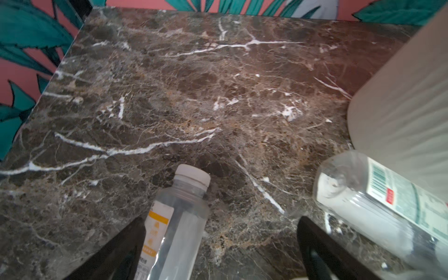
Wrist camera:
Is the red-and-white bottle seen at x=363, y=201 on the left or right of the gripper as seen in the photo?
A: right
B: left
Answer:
A
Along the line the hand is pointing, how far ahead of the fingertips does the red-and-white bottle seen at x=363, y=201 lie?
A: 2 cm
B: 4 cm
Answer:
B
